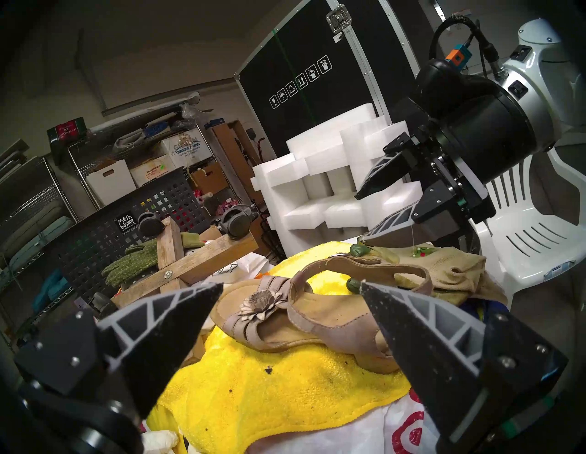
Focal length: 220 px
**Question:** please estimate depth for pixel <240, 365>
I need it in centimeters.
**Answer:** About 22.5 centimeters from the camera.

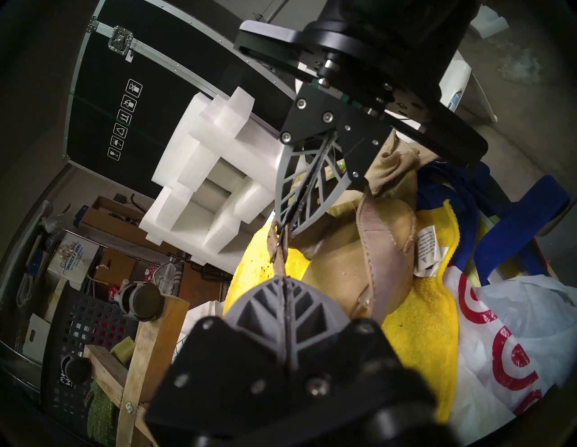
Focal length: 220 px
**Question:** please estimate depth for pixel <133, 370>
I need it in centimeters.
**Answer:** About 24.7 centimeters from the camera.

